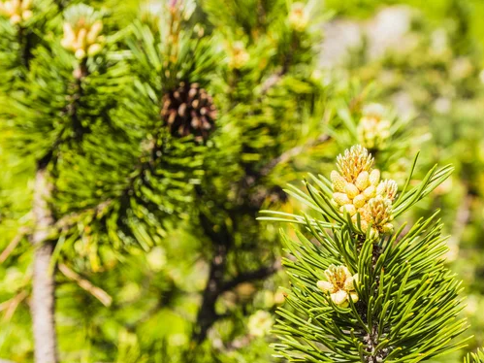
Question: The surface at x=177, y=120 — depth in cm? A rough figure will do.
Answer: 37 cm

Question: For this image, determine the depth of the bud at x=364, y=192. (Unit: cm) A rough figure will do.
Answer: 28 cm

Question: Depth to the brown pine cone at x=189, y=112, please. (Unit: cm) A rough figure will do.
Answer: 37 cm

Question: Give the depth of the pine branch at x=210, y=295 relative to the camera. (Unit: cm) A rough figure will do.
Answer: 51 cm

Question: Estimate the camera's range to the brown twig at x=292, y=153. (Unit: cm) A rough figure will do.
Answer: 46 cm

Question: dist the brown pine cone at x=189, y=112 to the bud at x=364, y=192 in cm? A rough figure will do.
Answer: 14 cm

